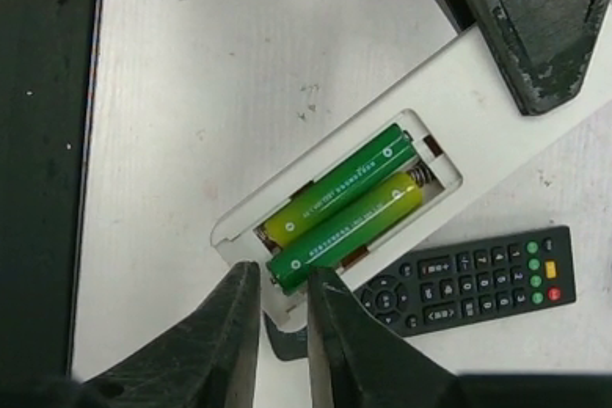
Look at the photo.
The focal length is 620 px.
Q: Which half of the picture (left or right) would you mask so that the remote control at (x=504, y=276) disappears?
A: right
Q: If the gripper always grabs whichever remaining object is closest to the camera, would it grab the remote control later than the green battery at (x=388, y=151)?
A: yes
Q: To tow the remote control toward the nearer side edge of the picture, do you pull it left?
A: no
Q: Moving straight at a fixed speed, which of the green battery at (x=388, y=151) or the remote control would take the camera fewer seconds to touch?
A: the green battery
